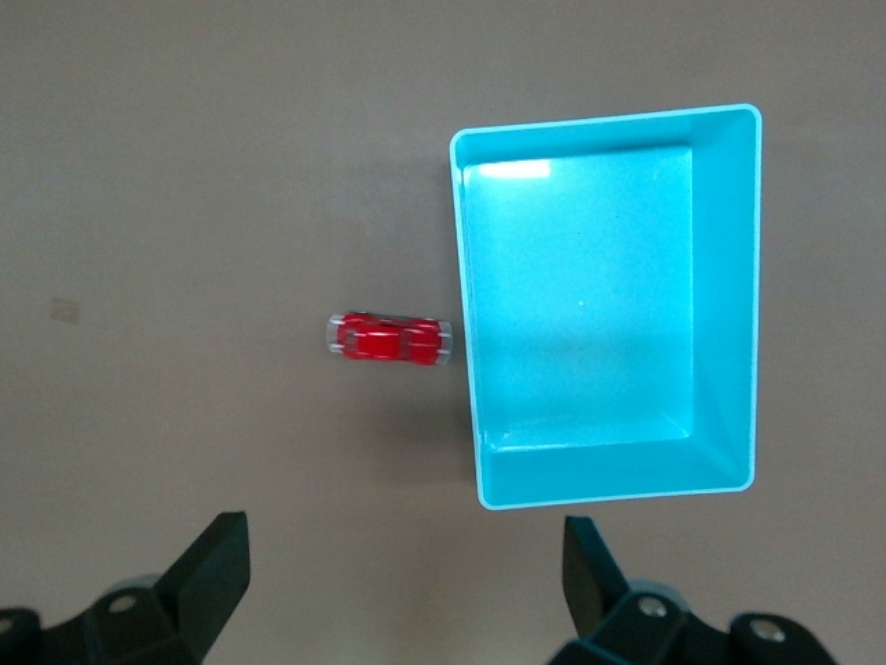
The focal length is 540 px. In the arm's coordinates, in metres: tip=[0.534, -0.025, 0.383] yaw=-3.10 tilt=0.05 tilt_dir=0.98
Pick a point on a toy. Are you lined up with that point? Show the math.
Toy: pixel (362, 335)
Spot straight below the gripper: (441, 341)
Gap right in the picture ≈ -0.072 m
Gap up in the picture ≈ 0.009 m
Picture right, in the arm's axes = (cos(yaw), sin(yaw)) = (cos(-3.10), sin(-3.10)) = (-0.999, -0.042)
Picture up, in the arm's axes = (-sin(yaw), cos(yaw)) = (0.042, -0.999)
Move = gap right × picture right + gap up × picture up = -0.072 × (-0.999, -0.042) + 0.009 × (0.042, -0.999) = (0.072, -0.006) m
Target = tip + move = (0.534, -0.025) + (0.072, -0.006) = (0.606, -0.031) m
Length of the move = √(0.072² + (-0.006)²) = 0.072 m
Lined up (within 0.02 m)? 0.072 ≥ 0.02, so no
